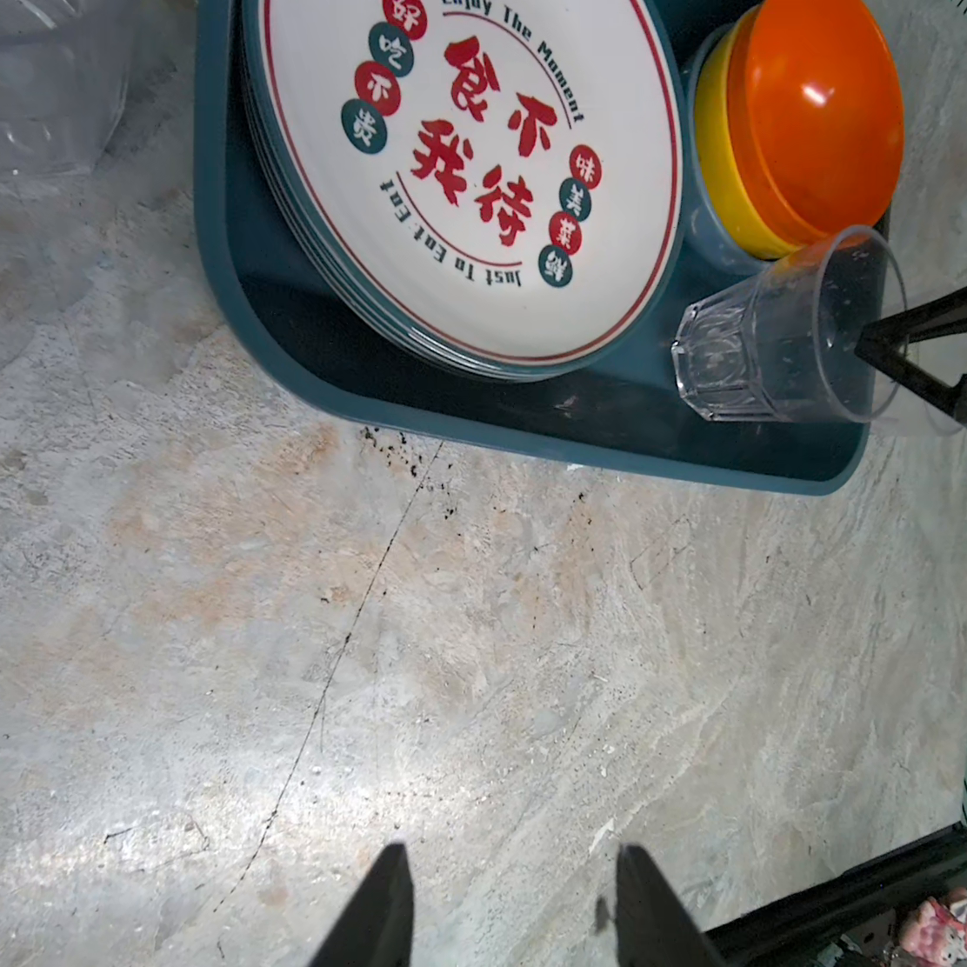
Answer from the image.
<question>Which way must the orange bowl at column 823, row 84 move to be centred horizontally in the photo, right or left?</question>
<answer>left</answer>
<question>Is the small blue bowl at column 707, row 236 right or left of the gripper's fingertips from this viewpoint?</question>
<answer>right</answer>
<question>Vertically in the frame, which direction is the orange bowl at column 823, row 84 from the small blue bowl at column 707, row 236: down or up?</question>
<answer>up</answer>
